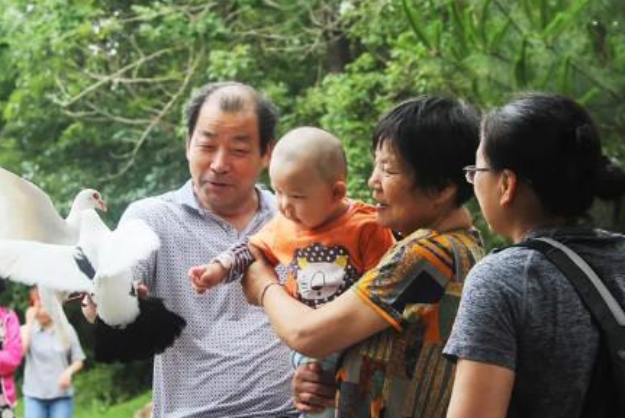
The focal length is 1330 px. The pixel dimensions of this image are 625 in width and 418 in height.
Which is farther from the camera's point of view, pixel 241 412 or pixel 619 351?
pixel 241 412

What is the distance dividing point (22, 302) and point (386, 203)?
19.6m

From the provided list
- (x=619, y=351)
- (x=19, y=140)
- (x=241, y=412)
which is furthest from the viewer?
(x=19, y=140)

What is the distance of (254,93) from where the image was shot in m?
3.76

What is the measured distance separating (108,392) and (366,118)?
386 inches

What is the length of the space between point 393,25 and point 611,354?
34.0 feet

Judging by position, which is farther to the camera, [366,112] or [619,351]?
[366,112]

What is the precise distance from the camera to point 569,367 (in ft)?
8.11

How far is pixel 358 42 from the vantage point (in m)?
15.5

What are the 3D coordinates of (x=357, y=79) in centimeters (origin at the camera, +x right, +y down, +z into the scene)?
(43, -126, 1287)

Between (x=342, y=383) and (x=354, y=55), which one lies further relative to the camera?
(x=354, y=55)

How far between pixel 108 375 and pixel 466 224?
19376 millimetres

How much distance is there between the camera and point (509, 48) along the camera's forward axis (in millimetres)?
8491

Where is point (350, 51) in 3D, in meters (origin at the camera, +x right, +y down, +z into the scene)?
(0.44, -1.83, 15.51)

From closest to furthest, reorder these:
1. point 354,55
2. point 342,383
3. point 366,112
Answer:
point 342,383 < point 366,112 < point 354,55

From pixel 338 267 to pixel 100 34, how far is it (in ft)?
40.9

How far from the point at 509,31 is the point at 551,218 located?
6105 millimetres

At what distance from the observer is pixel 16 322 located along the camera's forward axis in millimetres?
9006

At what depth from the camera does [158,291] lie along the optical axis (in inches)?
145

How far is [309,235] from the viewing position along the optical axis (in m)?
3.20

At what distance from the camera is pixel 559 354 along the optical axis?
248 centimetres

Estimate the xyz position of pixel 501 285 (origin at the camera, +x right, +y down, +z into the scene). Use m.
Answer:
(0.35, 0.14, 2.49)

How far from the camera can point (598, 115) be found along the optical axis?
8446mm
